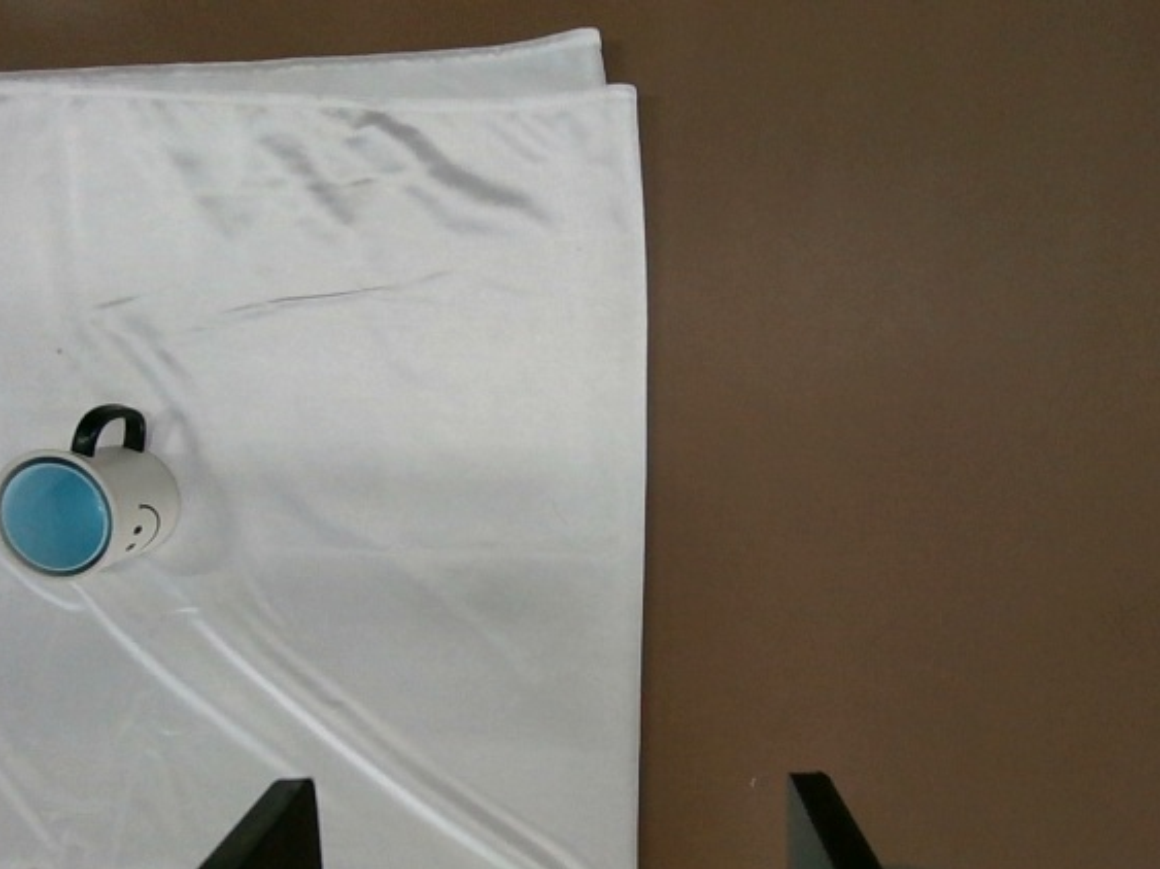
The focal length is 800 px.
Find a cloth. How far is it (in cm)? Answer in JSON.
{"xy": [353, 276], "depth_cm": 59.7}
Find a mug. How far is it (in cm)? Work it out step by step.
Pixel: (83, 509)
Edges: (58, 452), (114, 563)
Size in pixels = √((114 - 58)² + (563 - 452)²) = 124 px
Physical size ≈ 8.4 cm
Distance = focal length × physical size / size in pixels = 800 × 8.4 / 124 = 54.2 cm
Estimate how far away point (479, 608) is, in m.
0.635
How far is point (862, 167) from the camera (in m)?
0.564
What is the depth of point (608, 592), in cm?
62.5
